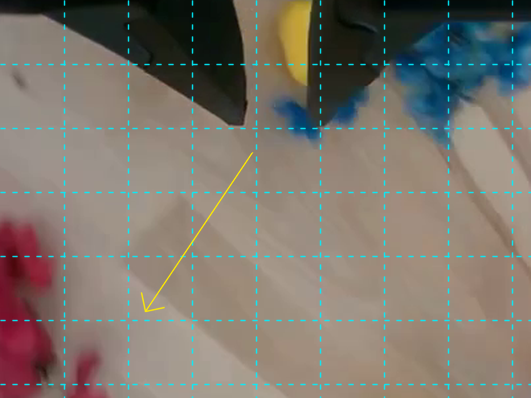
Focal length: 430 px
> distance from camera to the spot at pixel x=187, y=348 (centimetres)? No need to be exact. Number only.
26
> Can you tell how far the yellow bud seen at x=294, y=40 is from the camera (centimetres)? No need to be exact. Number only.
22
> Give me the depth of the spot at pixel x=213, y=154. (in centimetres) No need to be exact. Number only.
24
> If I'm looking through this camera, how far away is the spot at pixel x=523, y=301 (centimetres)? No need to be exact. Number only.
33
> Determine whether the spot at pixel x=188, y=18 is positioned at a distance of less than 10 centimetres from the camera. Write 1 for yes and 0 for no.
1
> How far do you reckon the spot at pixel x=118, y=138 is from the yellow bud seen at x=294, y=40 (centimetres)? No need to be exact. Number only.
10
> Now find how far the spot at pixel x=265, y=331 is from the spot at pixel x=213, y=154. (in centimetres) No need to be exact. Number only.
11
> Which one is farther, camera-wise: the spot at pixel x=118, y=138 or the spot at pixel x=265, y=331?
spot at pixel x=265, y=331
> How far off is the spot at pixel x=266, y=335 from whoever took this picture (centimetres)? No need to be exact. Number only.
27
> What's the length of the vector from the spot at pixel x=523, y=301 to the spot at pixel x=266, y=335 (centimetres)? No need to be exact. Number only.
22
